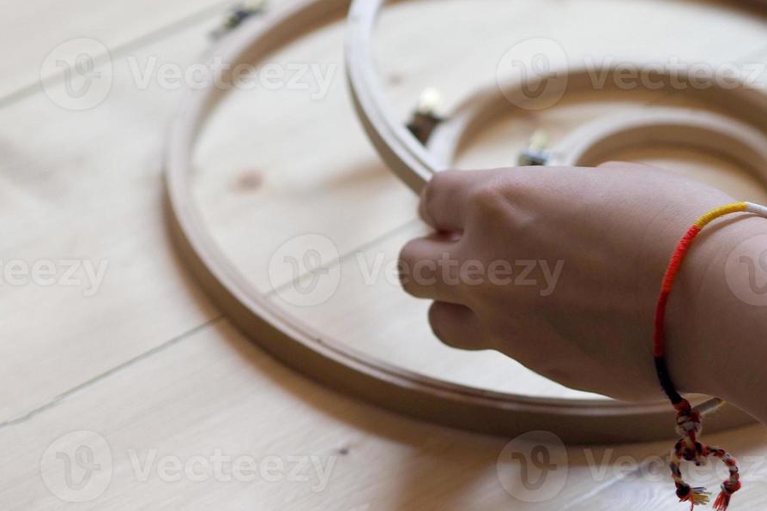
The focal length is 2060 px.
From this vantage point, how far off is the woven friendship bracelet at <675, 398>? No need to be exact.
55cm
